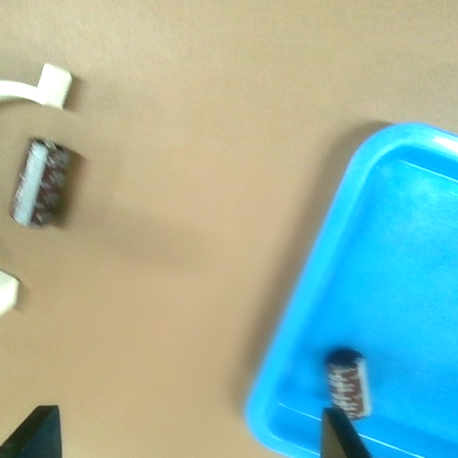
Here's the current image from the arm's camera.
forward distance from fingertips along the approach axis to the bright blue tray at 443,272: 16 centimetres
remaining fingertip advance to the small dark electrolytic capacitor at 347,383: 16 centimetres
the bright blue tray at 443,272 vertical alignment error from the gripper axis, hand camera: Up: 4 centimetres
